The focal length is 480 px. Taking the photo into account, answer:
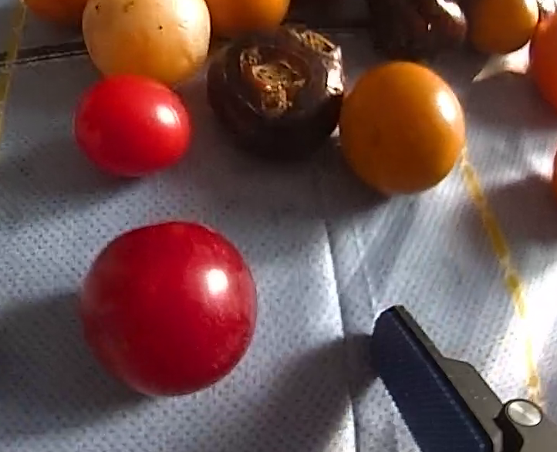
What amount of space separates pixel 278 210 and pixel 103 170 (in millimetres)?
53

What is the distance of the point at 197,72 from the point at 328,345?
10.0 cm

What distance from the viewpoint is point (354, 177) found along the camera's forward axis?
146 millimetres

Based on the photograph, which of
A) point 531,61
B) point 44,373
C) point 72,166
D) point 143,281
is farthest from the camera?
point 531,61

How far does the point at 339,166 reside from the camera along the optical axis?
147 millimetres

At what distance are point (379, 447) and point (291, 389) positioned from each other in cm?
2.8

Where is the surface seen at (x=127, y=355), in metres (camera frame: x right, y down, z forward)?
(-0.028, 0.026, 0.086)

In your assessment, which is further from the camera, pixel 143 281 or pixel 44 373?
pixel 44 373

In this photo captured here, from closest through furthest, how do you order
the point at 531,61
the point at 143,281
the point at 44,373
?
the point at 143,281 < the point at 44,373 < the point at 531,61

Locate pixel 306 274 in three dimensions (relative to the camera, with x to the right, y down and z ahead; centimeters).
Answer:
(0.8, 1.3, 12.9)

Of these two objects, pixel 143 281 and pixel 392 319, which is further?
pixel 392 319

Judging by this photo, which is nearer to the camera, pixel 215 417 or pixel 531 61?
pixel 215 417

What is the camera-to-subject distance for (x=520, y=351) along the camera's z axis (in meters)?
0.12

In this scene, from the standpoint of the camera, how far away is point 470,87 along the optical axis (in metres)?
0.17

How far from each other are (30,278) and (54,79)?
0.247 feet

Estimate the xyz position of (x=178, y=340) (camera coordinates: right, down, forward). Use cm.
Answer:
(-1.8, 2.2, 8.6)

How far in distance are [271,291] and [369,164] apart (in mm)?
43

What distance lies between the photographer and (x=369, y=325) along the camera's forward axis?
125mm

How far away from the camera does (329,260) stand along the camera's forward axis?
0.433 ft

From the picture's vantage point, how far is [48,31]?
160 millimetres

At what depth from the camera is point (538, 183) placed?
155mm

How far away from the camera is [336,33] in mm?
176

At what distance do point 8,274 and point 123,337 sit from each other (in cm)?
5.5
